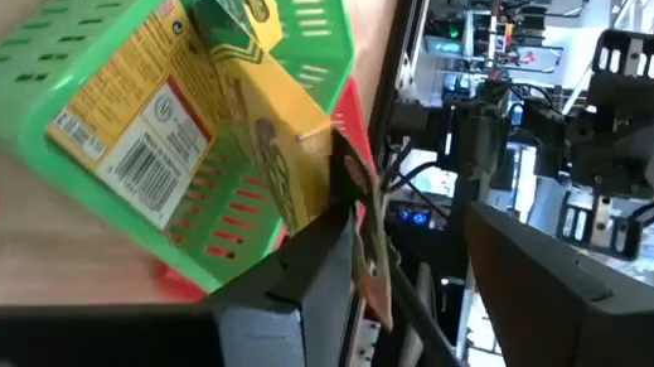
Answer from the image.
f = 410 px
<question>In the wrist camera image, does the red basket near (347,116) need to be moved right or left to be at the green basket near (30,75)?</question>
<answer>Left.</answer>
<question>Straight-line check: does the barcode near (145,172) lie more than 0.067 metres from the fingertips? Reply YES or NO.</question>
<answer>YES.</answer>
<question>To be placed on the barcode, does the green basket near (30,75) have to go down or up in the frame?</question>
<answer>Down.</answer>
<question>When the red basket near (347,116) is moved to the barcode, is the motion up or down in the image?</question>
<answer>Down.</answer>
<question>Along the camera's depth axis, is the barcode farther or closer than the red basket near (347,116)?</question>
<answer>Closer.</answer>
